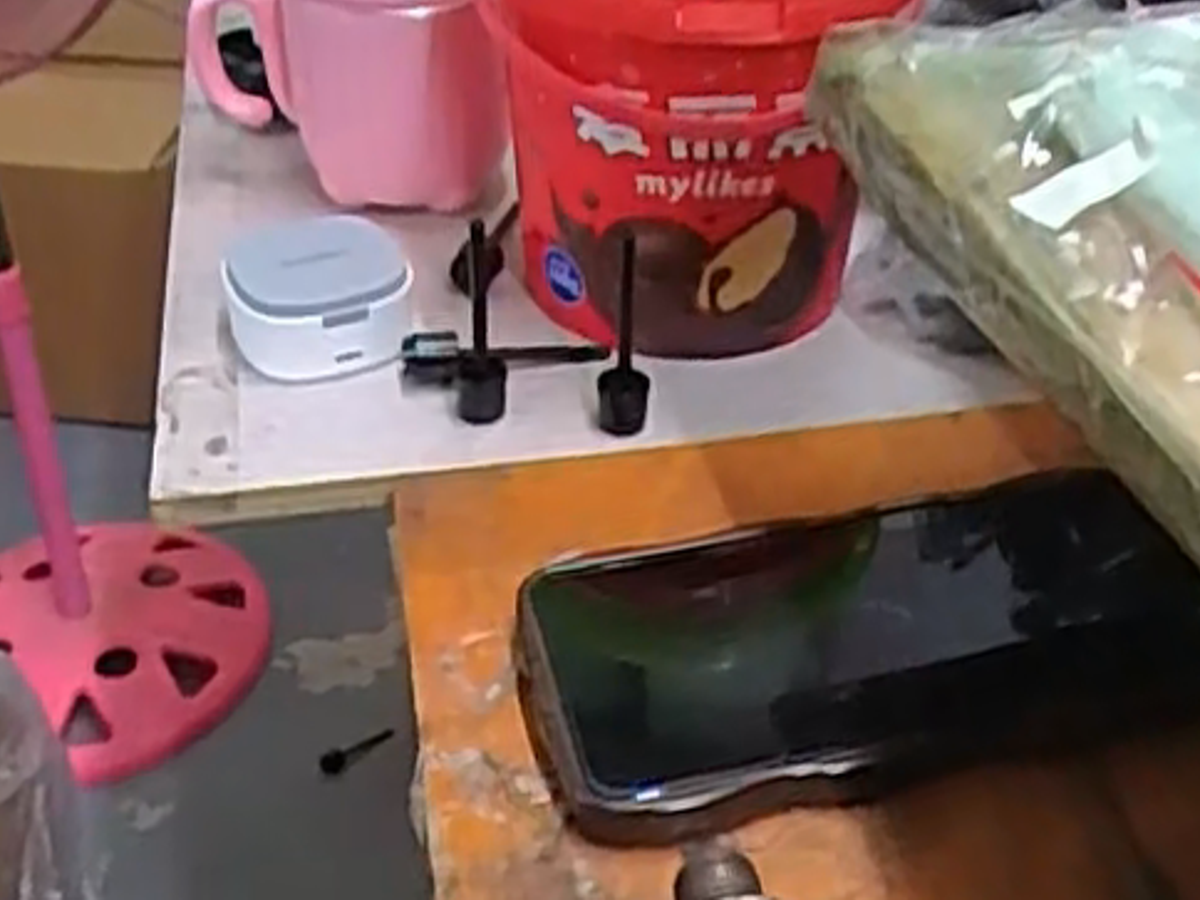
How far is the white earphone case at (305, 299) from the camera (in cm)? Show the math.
Edge pixels: (221, 279), (413, 279)
True span ≈ 5.9 cm
Apparent span = 413 - 221 = 192 px
Focal length ≈ 1560 px
Depth = focal length * true span / apparent span = 1560 * 5.9 / 192 = 47.9 cm
